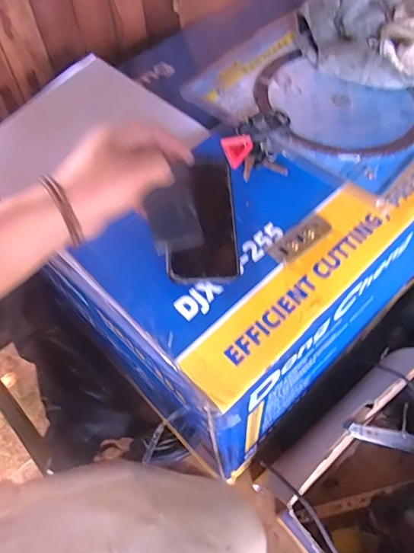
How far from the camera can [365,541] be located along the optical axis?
0.668 m

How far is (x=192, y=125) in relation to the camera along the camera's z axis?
1.952 ft

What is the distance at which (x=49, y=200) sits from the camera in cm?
34.7

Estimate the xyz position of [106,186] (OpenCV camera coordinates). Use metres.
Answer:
(-0.082, -0.074, 0.360)

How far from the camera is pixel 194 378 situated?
419mm

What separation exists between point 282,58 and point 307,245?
0.344 m

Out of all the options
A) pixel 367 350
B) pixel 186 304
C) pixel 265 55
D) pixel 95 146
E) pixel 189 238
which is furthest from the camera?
pixel 367 350

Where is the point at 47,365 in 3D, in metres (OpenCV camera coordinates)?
(-0.268, 0.149, 0.743)

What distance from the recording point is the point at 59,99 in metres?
0.665

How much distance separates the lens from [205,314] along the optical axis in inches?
17.64

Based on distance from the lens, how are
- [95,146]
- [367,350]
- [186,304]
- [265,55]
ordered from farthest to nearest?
[367,350] > [265,55] > [186,304] > [95,146]

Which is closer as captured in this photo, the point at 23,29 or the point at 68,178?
the point at 68,178

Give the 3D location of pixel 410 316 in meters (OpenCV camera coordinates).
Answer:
(0.403, 0.079, 0.873)

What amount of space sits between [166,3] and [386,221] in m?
0.605

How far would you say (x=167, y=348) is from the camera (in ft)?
1.400

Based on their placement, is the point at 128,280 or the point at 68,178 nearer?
the point at 68,178

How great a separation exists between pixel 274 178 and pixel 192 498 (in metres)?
0.375

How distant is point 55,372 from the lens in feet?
2.438

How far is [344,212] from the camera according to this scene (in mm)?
516

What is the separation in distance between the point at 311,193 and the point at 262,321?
187 millimetres

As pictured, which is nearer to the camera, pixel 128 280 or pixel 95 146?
pixel 95 146

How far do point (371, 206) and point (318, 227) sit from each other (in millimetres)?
69

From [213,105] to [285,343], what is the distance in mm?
350
